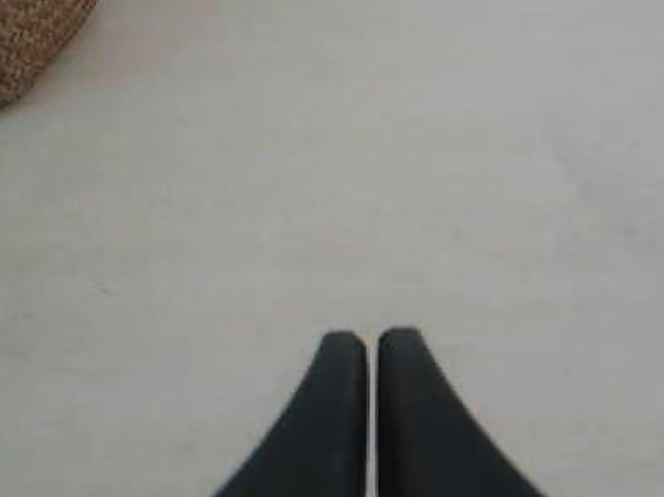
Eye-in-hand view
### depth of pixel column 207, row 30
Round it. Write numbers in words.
fifty-nine centimetres

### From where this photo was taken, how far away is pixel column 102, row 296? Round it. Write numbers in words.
thirty-nine centimetres

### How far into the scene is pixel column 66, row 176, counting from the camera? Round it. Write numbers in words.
forty-six centimetres

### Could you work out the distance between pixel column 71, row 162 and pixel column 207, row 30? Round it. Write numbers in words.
seventeen centimetres

